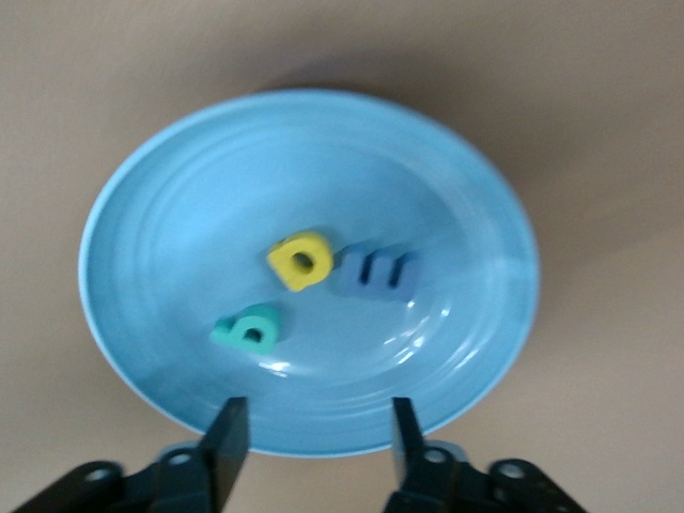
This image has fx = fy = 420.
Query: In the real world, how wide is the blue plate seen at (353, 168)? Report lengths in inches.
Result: 7.4in
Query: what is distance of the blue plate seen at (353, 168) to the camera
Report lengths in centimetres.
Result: 16.7cm
